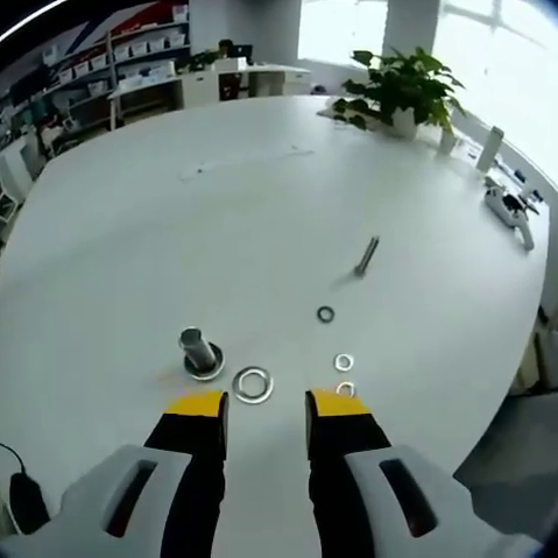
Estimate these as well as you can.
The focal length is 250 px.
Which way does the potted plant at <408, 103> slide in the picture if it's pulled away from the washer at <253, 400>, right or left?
Right.
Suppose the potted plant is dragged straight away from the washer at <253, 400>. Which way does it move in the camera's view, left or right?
Right.
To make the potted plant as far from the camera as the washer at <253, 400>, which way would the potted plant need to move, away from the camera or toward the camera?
Toward the camera.
